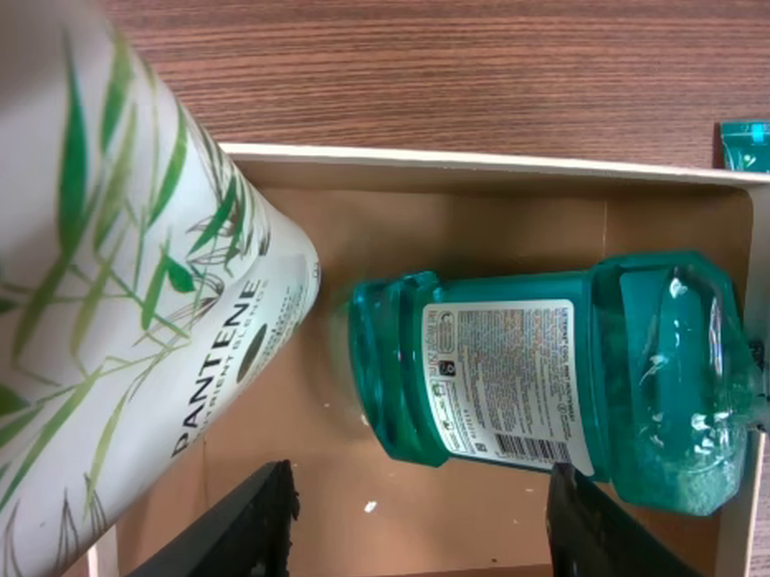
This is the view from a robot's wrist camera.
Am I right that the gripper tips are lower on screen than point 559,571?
no

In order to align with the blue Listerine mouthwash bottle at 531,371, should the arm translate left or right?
right

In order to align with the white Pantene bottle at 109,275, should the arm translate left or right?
left

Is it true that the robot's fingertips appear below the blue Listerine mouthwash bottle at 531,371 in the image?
yes

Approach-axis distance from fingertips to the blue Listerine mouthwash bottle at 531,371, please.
approx. 68 millimeters

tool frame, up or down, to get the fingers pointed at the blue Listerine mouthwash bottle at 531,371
down

